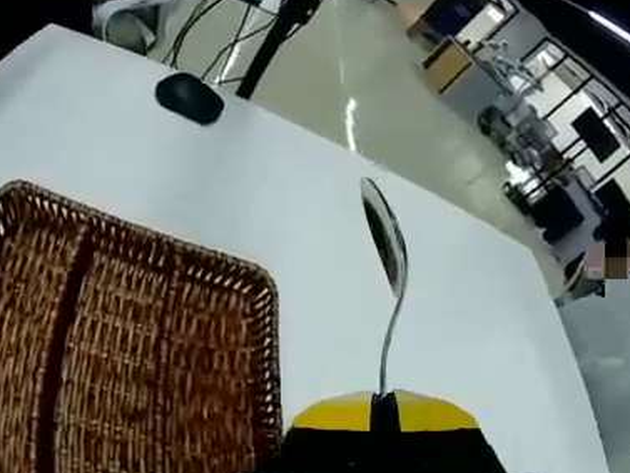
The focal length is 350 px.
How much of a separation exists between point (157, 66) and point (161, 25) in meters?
0.636

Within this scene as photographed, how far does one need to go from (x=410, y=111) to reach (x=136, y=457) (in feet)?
12.251

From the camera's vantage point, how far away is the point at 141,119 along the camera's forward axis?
1.242ft

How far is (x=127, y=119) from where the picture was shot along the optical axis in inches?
14.44

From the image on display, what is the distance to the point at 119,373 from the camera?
220 mm

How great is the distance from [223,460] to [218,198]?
262mm

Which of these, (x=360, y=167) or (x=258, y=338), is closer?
(x=258, y=338)

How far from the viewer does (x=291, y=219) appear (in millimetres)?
418

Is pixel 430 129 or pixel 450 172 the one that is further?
pixel 430 129

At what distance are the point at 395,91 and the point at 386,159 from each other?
1524 millimetres

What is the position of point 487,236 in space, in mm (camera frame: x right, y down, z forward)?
(363, -1, 685)

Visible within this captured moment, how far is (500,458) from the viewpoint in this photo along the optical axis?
0.342m

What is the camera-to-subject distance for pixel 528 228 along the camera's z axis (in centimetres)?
346.9

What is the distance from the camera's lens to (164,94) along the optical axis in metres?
0.406

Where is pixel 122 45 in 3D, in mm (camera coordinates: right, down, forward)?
(-569, -525, 785)

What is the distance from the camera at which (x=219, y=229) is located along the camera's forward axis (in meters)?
0.356

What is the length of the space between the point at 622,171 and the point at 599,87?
141.0cm

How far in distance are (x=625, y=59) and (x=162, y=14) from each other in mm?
5879

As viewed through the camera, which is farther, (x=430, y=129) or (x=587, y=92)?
(x=587, y=92)

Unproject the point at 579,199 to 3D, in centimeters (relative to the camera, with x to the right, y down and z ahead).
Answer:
(313.1, -47.0, 335.7)

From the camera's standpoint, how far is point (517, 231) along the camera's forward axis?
317.0cm

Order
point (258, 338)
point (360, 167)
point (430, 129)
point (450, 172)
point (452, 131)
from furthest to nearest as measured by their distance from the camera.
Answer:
point (452, 131) → point (430, 129) → point (450, 172) → point (360, 167) → point (258, 338)

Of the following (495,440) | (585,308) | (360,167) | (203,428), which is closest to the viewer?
(203,428)
